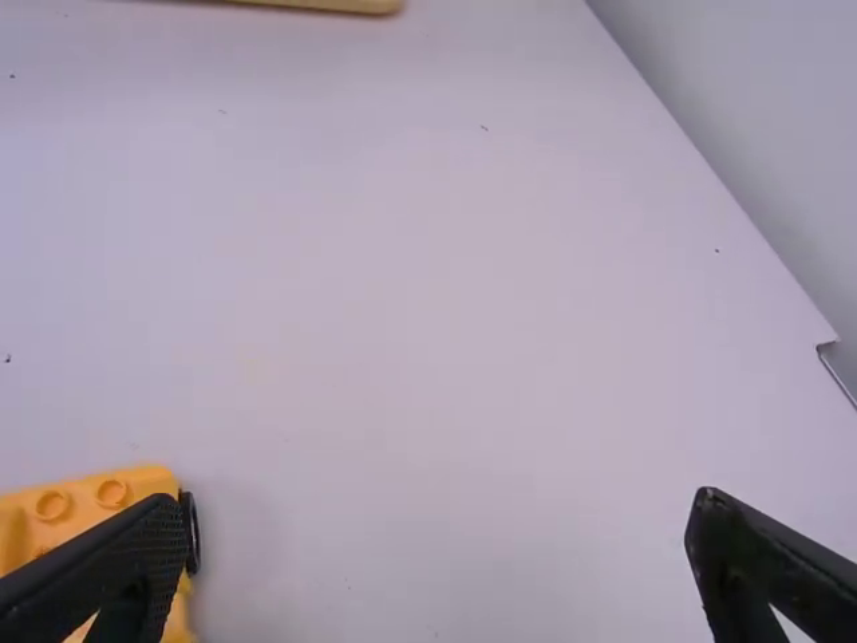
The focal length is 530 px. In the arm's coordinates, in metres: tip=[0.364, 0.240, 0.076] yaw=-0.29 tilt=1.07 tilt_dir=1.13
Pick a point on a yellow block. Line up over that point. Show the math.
Yellow block: pixel (43, 516)
Going straight down, the gripper lands at: (352, 598)
Offset right in the picture ≈ -0.096 m
Offset up in the picture ≈ 0.015 m
Picture right, in the arm's axes = (cos(yaw), sin(yaw)) = (cos(-0.29), sin(-0.29)) = (0.958, -0.286)
Picture up, in the arm's axes = (-sin(yaw), cos(yaw)) = (0.286, 0.958)
Move = offset right × picture right + offset up × picture up = -0.096 × (0.958, -0.286) + 0.015 × (0.286, 0.958) = (-0.088, 0.042) m
Target = tip + move = (0.364, 0.240) + (-0.088, 0.042) = (0.276, 0.282) m
Length of the move = √((-0.088)² + 0.042²) = 0.098 m
Lined up before moving (within 0.02 m)? 0.098 ≥ 0.02, so no
